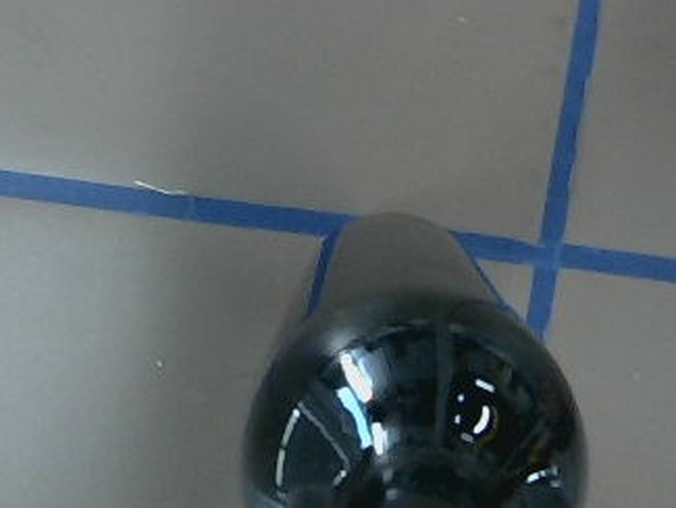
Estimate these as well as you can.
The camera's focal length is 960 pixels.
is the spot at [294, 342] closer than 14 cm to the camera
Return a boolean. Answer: False
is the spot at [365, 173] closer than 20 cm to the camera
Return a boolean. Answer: False
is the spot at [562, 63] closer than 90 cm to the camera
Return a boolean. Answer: True
